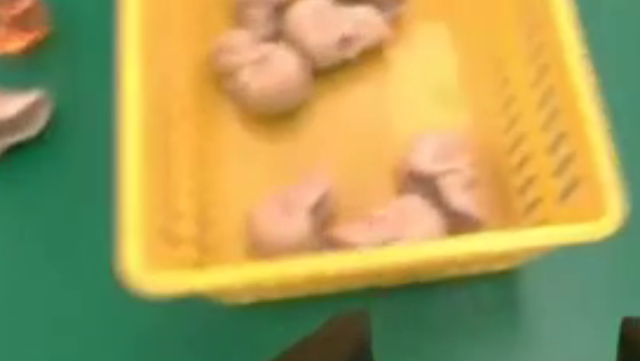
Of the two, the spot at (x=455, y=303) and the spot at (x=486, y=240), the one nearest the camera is the spot at (x=486, y=240).
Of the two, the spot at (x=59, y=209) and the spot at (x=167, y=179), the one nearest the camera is the spot at (x=167, y=179).
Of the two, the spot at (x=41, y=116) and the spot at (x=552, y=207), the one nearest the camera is the spot at (x=552, y=207).
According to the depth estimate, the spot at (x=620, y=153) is 0.243 metres from the camera.
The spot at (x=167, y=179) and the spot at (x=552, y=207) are 0.099 metres apart.
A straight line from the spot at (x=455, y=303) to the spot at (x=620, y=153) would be 0.077 metres long.
